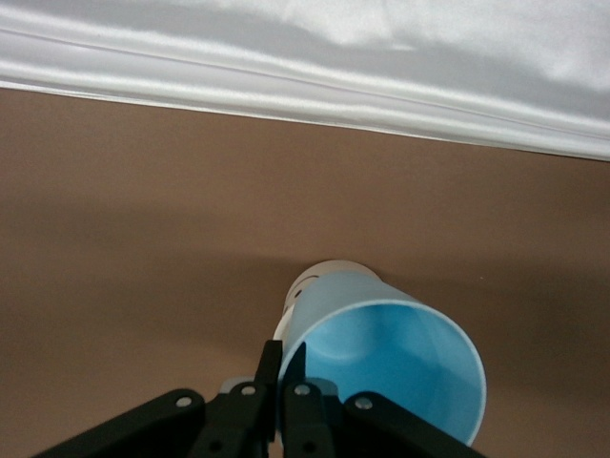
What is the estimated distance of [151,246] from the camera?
0.295 metres

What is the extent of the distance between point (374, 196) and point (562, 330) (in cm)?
19.4

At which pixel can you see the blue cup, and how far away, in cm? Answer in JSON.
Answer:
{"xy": [385, 367], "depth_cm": 18.7}

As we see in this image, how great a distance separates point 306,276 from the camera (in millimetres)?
286

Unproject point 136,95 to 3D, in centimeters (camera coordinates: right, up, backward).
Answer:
(-12.8, 10.3, -27.5)

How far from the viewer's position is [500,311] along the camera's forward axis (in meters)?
0.301

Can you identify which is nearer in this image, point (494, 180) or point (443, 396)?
point (443, 396)

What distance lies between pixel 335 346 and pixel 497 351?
178 millimetres

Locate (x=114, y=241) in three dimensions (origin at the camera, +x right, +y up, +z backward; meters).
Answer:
(-0.155, -0.007, -0.294)

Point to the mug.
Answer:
[320, 279]

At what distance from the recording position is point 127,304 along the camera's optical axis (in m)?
0.302

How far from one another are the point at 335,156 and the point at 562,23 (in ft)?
0.622

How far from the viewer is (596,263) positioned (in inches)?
11.62

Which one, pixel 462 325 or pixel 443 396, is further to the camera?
pixel 462 325

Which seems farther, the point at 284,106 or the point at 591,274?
the point at 591,274

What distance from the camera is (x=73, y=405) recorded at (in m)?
0.314

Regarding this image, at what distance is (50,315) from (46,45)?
0.686ft

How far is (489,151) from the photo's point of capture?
11.15 inches

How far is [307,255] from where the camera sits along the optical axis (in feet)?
0.969
